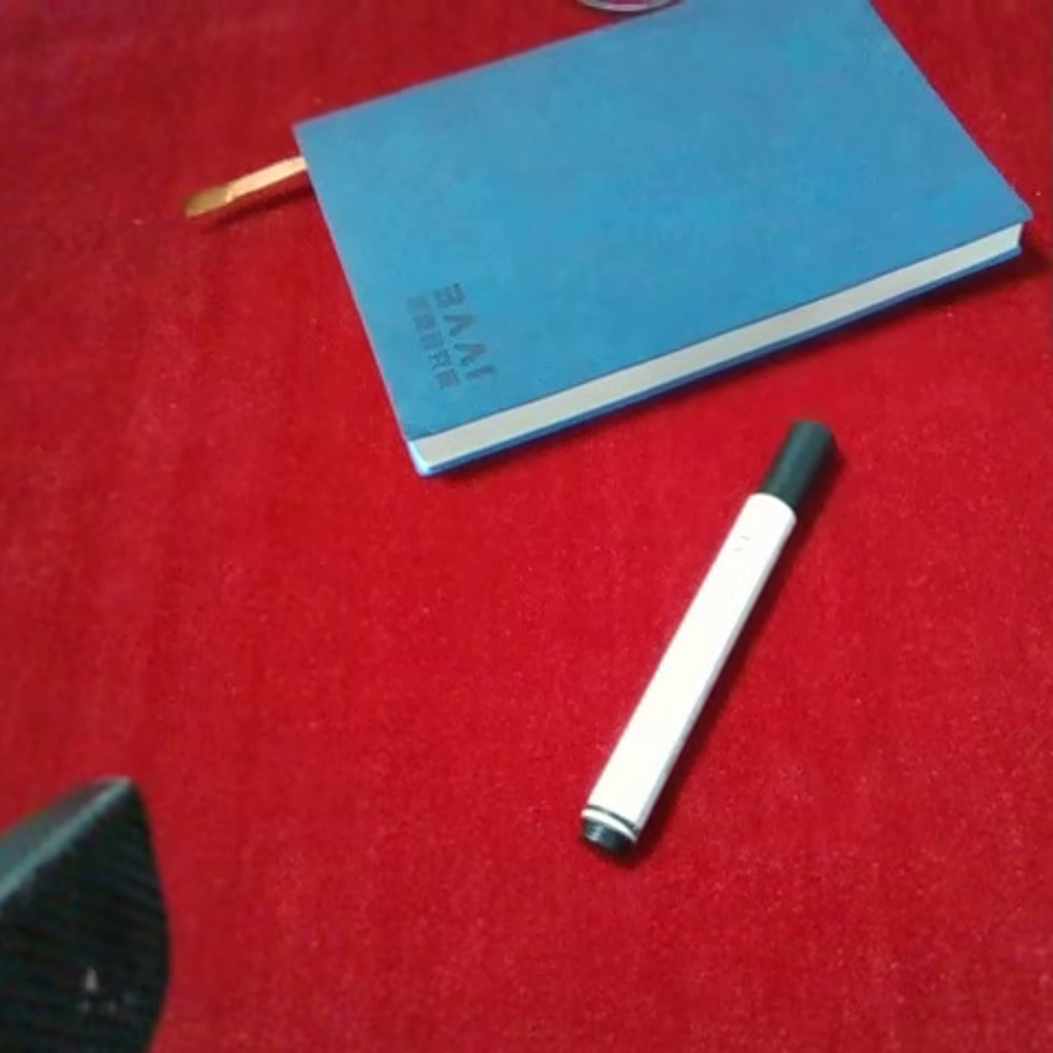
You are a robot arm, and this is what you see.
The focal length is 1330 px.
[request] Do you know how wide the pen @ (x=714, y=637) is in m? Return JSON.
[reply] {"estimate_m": 0.017}
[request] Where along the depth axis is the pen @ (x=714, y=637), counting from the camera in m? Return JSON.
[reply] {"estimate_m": 0.390}
